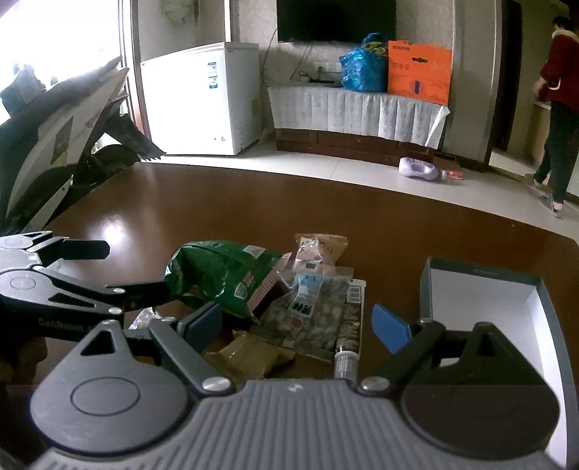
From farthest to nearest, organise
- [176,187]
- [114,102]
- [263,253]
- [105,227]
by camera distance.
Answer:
1. [114,102]
2. [176,187]
3. [105,227]
4. [263,253]

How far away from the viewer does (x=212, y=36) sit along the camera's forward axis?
1.899 metres

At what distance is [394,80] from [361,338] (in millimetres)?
1718

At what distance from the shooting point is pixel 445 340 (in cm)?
7.8

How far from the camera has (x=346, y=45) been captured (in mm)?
1678

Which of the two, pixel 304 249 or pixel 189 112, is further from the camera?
pixel 189 112

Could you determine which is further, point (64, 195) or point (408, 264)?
point (64, 195)

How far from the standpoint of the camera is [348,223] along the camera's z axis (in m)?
0.390

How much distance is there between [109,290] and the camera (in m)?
0.130

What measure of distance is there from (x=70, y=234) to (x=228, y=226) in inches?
13.66

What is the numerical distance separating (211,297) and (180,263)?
46 millimetres

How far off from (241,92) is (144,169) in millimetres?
1471

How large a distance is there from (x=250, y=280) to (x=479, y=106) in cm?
224.0

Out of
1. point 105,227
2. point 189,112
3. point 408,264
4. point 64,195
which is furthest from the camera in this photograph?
point 189,112

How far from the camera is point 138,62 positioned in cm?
161.0

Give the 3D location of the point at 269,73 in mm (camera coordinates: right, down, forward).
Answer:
(-211, -1422, 2025)

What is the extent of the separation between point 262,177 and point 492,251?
17.19 inches

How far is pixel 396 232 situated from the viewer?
14.51 inches

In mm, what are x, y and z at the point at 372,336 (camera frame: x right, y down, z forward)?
(77, 96, 239)

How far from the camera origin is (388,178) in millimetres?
1605

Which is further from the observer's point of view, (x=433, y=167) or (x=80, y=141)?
(x=433, y=167)

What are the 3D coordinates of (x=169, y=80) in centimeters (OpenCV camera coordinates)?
(-94.9, -119.7, 164.5)

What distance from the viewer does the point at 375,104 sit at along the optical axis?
5.012 feet
